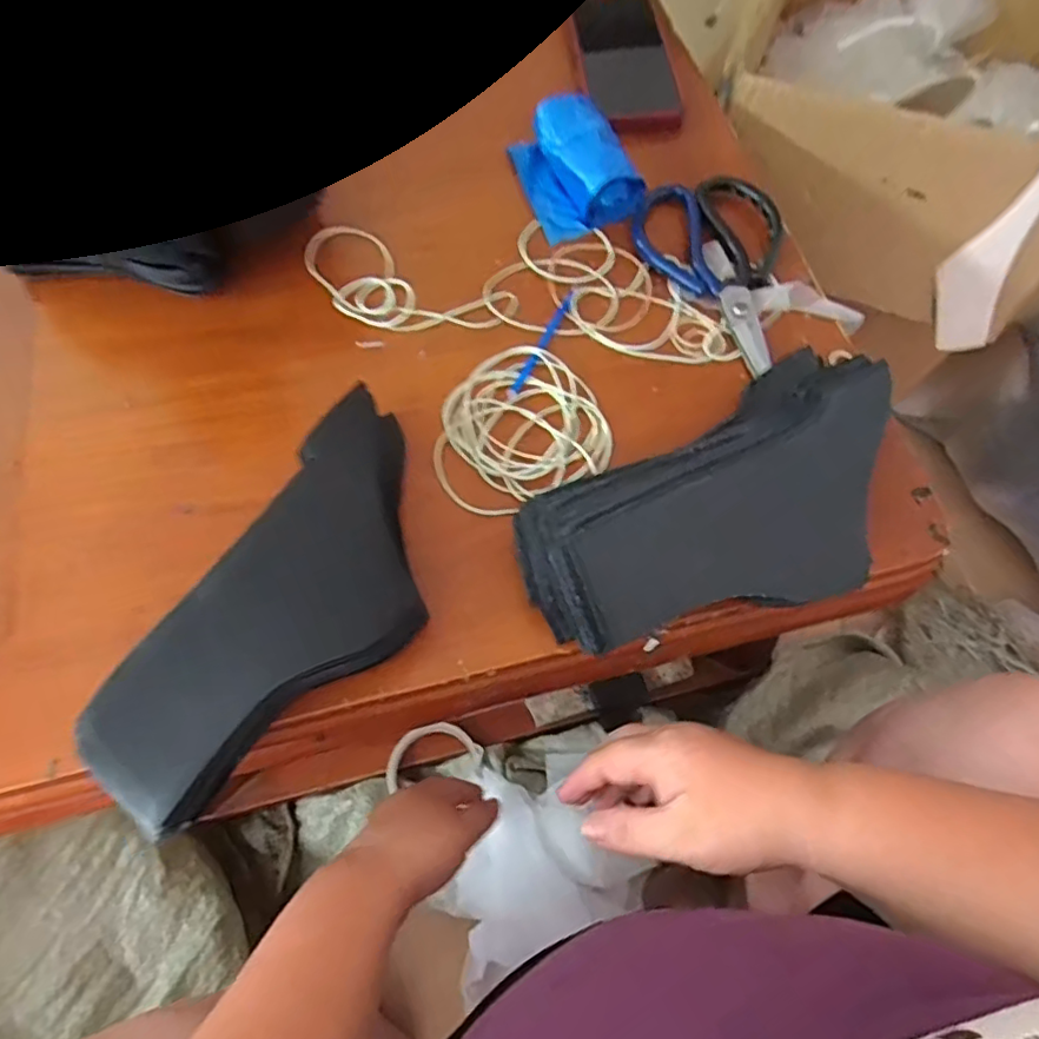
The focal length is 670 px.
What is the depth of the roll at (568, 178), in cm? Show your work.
Endpoints: (541, 101), (604, 227)
Real size ≈ 10.6 cm
Apparent size = √((604 - 541)² + (227 - 101)²) = 141 px
Distance = focal length × real size / apparent size = 670 × 10.6 / 141 = 50.4 cm
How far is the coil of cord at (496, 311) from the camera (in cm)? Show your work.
Endpoints: (328, 225), (512, 513)
Real size ≈ 23.8 cm
Apparent size = √((512 - 328)² + (513 - 225)²) = 342 px
Distance = focal length × real size / apparent size = 670 × 23.8 / 342 = 46.6 cm
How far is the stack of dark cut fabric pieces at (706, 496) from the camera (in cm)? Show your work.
Endpoints: (529, 598), (891, 394)
Real size ≈ 23.4 cm
Apparent size = √((891 - 529)² + (598 - 394)²) = 416 px
Distance = focal length × real size / apparent size = 670 × 23.4 / 416 = 37.7 cm
